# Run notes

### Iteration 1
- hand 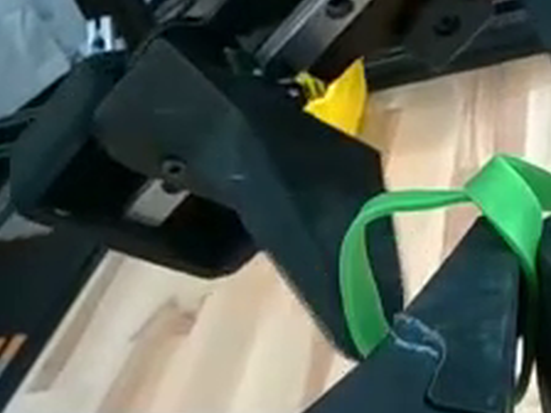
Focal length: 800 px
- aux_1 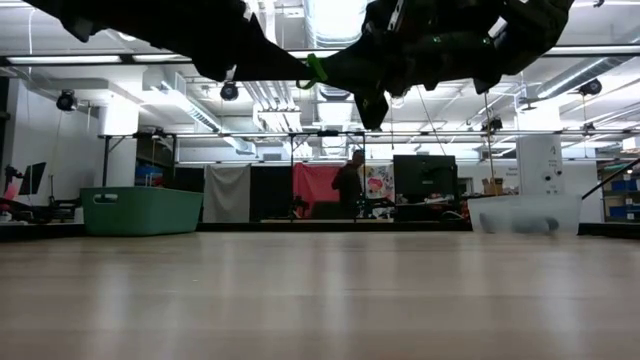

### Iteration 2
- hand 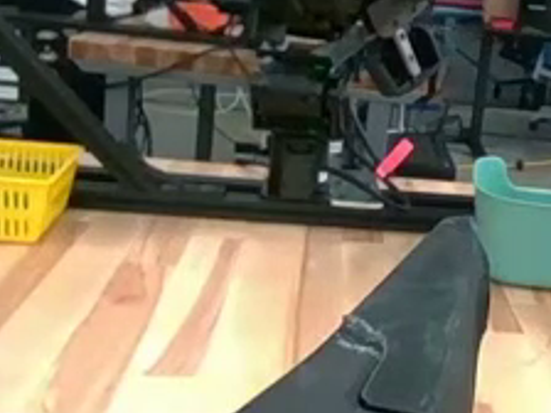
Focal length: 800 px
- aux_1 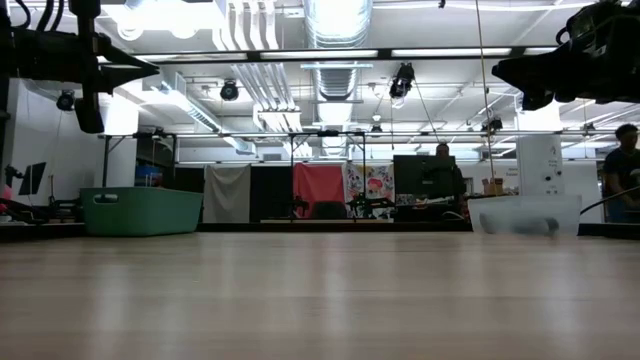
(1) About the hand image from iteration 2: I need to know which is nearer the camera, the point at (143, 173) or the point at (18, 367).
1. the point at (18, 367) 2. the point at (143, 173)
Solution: 1
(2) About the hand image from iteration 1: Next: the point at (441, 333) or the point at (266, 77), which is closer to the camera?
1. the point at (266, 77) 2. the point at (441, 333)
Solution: 2
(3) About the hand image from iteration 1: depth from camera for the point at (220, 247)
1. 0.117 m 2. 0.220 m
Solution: 2
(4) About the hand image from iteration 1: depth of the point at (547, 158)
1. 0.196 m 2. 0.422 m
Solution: 2
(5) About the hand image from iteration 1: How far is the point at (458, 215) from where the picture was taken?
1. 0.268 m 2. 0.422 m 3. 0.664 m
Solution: 2
